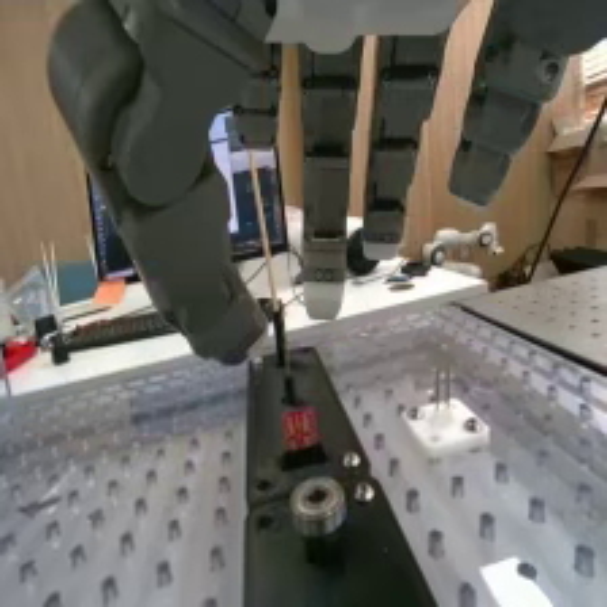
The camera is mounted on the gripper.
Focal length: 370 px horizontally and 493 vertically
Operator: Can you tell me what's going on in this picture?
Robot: A dark grey robotic hand reaches down over a workbench with a clear perforated surface and a black fixture, with a desk, a monitor and a keyboard in the background.
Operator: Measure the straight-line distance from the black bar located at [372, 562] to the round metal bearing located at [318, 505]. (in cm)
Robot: 2.7
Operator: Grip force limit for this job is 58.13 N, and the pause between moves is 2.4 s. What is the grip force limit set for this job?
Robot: The grip force limit is 58.13 N.
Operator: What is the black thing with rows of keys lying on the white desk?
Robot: It's a computer keyboard.
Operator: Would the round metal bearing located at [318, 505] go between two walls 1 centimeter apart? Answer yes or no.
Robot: No
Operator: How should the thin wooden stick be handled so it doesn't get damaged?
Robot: Grip it gently and avoid bending it, since a thin stick like that can snap.
